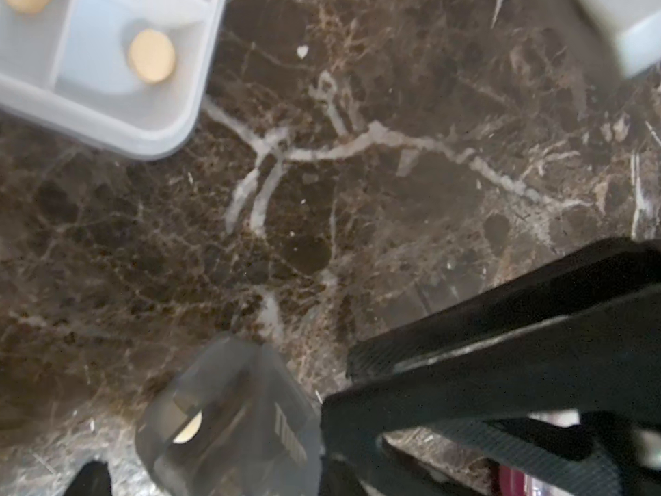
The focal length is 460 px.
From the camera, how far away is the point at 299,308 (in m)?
0.148

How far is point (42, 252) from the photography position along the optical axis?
0.096 metres

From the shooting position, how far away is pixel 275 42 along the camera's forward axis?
0.135m

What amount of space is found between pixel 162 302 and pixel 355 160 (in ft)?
0.259

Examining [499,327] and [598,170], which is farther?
[598,170]

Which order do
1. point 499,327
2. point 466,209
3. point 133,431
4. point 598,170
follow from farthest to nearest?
point 598,170
point 466,209
point 499,327
point 133,431

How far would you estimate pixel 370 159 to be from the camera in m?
0.164

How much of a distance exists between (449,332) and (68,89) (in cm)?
11.8

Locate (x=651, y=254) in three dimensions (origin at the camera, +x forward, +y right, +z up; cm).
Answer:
(13.1, 7.2, -0.1)

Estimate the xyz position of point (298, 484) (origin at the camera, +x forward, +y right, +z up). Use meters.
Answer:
(0.124, -0.010, -0.058)

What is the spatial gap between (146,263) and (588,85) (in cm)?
22.9

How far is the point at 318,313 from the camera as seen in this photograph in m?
0.154

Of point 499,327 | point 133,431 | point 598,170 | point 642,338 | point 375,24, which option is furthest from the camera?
point 598,170

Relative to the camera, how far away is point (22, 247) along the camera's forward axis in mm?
93

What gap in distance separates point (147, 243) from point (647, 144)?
0.931 ft

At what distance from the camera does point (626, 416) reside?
0.093 metres

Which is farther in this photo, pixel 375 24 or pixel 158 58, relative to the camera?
pixel 375 24

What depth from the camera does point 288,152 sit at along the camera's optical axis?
141mm

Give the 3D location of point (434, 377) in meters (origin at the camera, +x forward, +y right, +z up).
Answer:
(0.110, 0.021, -0.026)

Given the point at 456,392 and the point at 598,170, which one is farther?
the point at 598,170

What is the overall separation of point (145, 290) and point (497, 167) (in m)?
0.155

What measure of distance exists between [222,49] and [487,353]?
0.096m

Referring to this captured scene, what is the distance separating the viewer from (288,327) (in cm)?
14.6
